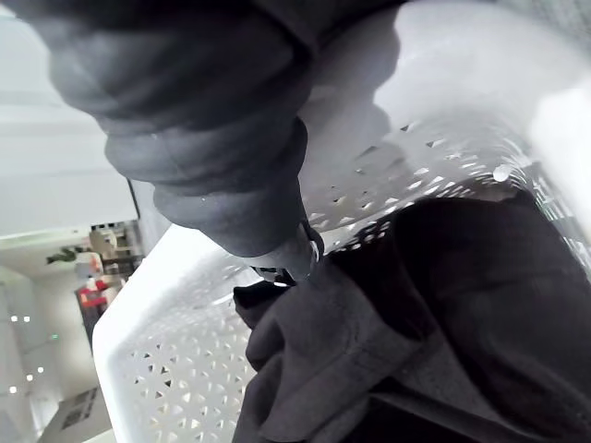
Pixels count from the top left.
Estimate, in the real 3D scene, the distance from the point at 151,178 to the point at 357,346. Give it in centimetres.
8.3

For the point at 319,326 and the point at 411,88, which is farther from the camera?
point at 319,326

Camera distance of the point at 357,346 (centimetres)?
9.7

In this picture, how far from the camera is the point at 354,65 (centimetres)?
6.6

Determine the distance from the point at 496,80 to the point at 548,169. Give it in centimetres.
2.9

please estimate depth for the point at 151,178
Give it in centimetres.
6.1

